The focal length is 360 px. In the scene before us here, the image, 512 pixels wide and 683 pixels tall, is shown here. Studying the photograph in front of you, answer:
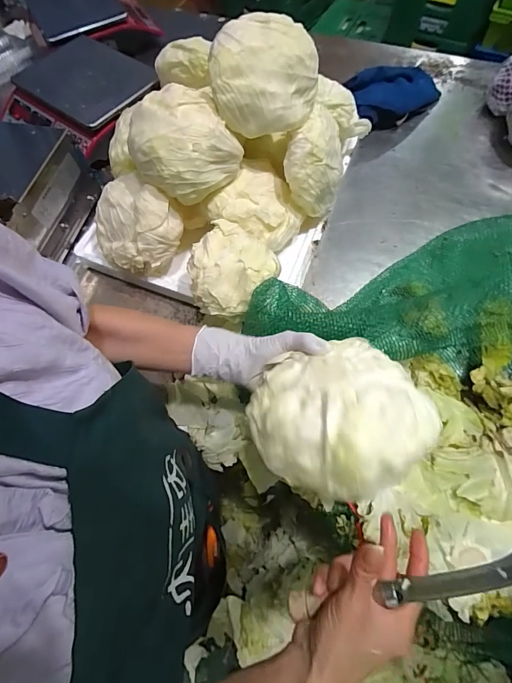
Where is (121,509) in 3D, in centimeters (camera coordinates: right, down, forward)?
(-9.4, 11.1, 26.4)

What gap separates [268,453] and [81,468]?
0.516 feet

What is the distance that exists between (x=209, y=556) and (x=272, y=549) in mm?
431

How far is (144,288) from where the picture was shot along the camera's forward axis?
643 millimetres

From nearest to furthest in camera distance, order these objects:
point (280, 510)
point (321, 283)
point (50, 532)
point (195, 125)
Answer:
point (50, 532) < point (195, 125) < point (321, 283) < point (280, 510)

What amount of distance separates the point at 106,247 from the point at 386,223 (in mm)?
526

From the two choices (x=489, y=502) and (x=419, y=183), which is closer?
(x=489, y=502)

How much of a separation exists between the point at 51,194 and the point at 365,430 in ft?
2.046

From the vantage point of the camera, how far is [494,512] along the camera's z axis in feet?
1.629

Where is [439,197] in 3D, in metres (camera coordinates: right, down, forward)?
(0.364, -0.297, 0.711)

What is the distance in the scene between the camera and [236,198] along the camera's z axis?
21.85 inches

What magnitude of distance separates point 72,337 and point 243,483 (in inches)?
35.41

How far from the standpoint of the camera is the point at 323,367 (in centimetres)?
35.9

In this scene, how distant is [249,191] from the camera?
0.566 metres

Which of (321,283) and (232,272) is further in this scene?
(321,283)

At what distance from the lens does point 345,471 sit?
0.303m

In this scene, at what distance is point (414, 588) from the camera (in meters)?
0.326

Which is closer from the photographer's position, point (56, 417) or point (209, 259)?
point (56, 417)

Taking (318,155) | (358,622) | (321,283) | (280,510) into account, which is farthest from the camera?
(280,510)

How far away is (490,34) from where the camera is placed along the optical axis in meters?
1.387

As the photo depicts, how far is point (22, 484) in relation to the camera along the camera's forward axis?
0.214 meters

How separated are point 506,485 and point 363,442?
1.045 feet

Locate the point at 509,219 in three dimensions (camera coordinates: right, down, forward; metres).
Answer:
(0.440, -0.222, 0.633)
